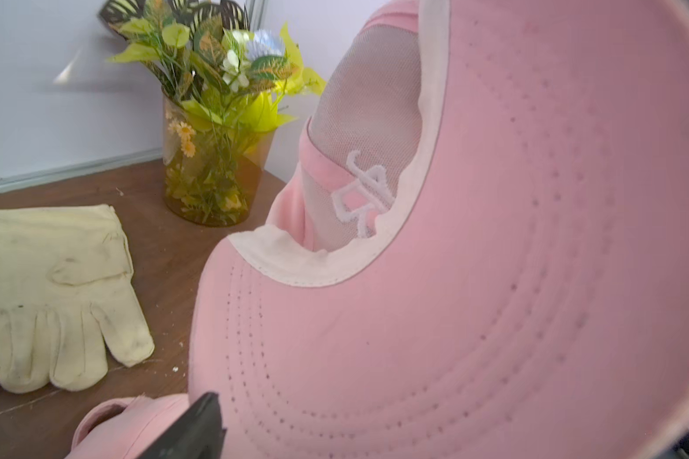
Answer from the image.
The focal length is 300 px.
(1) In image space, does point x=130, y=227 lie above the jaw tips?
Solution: Yes.
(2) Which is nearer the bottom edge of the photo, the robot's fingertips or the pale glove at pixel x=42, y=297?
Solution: The robot's fingertips.
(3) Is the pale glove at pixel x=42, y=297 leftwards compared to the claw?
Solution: Yes.
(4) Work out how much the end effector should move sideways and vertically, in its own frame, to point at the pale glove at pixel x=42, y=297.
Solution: Left by 29.9 centimeters; down by 9.9 centimeters.
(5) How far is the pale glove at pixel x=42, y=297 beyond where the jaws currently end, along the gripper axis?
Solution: 17.4 centimeters.
